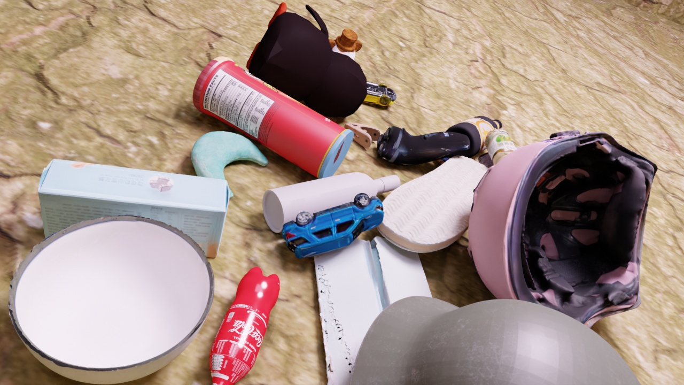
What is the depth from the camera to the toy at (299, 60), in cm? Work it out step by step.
Opposite edges: (265, 32), (366, 92)
Actual span across the view: about 18.2 cm
Apparent span = sqrt((366 - 265)^2 + (92 - 32)^2) = 117 px
Focal length: about 490 px
Depth = focal length * actual span / apparent span = 490 * 18.2 / 117 = 76.2 cm
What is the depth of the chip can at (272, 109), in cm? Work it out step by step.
Opposite edges: (199, 76), (344, 158)
Actual span across the view: about 23.2 cm
Apparent span = sqrt((344 - 199)^2 + (158 - 76)^2) = 167 px
Depth = focal length * actual span / apparent span = 490 * 23.2 / 167 = 68.1 cm
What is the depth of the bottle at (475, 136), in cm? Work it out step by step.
Opposite edges: (446, 131), (502, 125)
Actual span across the view: about 9.7 cm
Apparent span = sqrt((502 - 446)^2 + (131 - 125)^2) = 56 px
Depth = focal length * actual span / apparent span = 490 * 9.7 / 56 = 84.9 cm
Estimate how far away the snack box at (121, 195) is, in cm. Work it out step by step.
Opposite edges: (38, 195), (225, 219)
Actual span across the view: about 19.4 cm
Apparent span = sqrt((225 - 38)^2 + (219 - 195)^2) = 189 px
Depth = focal length * actual span / apparent span = 490 * 19.4 / 189 = 50.3 cm
